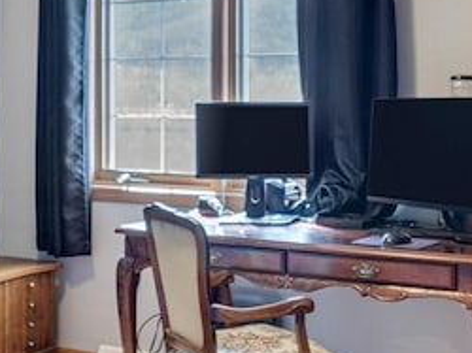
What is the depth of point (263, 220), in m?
3.368
